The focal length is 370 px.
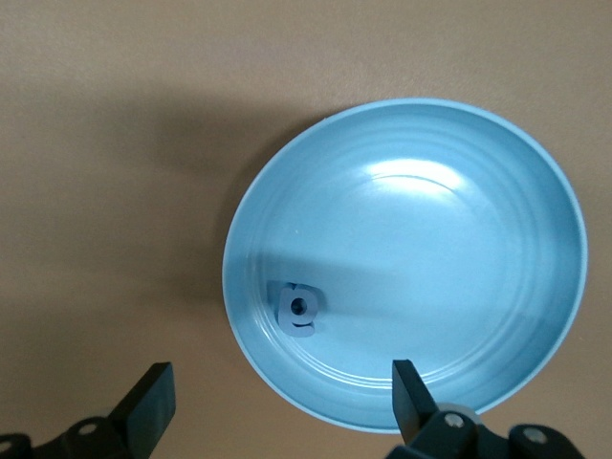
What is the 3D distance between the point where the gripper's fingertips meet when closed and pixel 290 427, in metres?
0.12

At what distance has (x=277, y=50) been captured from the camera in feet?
0.63

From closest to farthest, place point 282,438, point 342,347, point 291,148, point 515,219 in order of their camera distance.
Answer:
1. point 291,148
2. point 515,219
3. point 342,347
4. point 282,438

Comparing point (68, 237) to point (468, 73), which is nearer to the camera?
point (468, 73)

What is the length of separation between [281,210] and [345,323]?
8.2 cm

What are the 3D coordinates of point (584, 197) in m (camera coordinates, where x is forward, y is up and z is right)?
(0.209, 0.019, 0.158)

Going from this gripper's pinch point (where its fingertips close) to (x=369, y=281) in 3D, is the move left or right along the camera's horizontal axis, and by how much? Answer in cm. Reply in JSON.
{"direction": "right", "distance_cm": 4.7}

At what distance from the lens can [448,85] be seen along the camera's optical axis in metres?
0.20

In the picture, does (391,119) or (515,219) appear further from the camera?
(515,219)

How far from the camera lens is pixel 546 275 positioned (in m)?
0.21

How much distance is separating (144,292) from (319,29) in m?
0.18

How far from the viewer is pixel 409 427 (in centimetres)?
12.1

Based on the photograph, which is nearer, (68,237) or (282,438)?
(68,237)

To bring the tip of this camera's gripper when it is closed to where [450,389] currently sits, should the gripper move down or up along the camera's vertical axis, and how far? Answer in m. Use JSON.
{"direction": "down", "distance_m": 0.039}

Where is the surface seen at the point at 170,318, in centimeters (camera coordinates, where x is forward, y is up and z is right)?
(23.5, -5.6, -8.8)

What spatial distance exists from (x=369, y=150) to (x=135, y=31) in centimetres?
13.7

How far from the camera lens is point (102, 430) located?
0.10 m

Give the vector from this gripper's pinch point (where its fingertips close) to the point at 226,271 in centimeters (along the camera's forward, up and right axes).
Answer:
(3.5, 3.8, -3.3)

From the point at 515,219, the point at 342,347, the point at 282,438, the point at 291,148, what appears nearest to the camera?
the point at 291,148

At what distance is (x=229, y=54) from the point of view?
193 millimetres

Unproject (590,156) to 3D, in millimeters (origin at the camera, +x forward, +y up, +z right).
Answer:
(203, 41, 156)

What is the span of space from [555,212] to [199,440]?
0.27 m

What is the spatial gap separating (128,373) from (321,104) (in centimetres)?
21.4

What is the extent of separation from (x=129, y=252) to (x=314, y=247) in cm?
11.2

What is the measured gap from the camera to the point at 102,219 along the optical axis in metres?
0.22

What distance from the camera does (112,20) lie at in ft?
0.62

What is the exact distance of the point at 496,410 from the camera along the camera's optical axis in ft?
0.82
